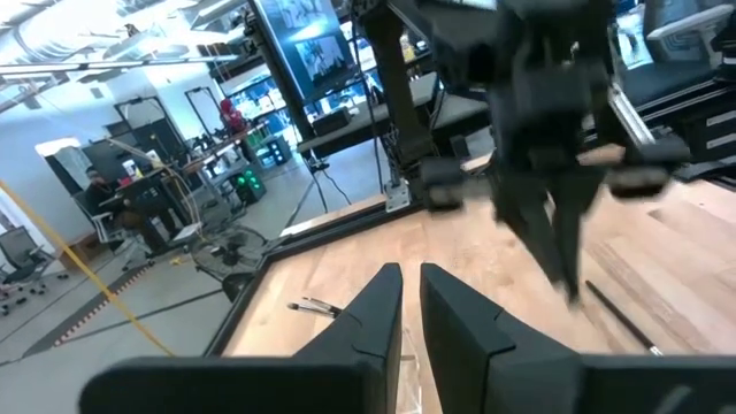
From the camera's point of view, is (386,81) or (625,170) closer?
(625,170)

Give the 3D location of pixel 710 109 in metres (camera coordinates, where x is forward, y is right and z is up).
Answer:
(0.660, 0.607, 0.181)

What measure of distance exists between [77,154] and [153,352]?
2.960 m

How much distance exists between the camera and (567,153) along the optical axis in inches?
10.57

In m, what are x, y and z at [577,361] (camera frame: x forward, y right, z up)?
(0.036, 0.020, -0.015)

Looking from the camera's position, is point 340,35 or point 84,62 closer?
point 340,35

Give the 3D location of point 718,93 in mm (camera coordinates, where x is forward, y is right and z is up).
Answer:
(658, 619, 209)

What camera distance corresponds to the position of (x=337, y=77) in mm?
1356

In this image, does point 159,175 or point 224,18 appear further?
point 224,18

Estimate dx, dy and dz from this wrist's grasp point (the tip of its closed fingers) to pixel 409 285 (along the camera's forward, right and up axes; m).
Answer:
(0.436, 0.047, -0.091)

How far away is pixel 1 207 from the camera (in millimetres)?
4761

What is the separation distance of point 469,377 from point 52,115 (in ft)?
19.289

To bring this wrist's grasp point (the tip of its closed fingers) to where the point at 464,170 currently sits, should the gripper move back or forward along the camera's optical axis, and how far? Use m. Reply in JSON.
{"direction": "forward", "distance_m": 0.183}

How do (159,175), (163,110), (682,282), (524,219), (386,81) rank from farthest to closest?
(163,110) > (159,175) > (386,81) > (682,282) > (524,219)

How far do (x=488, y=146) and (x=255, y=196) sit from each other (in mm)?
4163

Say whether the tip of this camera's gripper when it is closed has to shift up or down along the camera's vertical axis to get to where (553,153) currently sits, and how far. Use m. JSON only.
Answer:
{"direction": "up", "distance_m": 0.061}

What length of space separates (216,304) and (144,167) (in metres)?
2.249

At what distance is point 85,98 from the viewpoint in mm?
4542

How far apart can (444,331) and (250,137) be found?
5498mm

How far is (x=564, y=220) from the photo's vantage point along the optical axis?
265mm

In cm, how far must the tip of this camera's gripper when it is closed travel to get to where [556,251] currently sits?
19.1

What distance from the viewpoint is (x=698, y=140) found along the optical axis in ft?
2.222

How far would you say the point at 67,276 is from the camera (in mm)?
5128

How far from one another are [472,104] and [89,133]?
202.32 inches

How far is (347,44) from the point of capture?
4.876ft

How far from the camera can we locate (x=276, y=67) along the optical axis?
109.7cm

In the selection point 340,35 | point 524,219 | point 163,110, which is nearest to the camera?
point 524,219
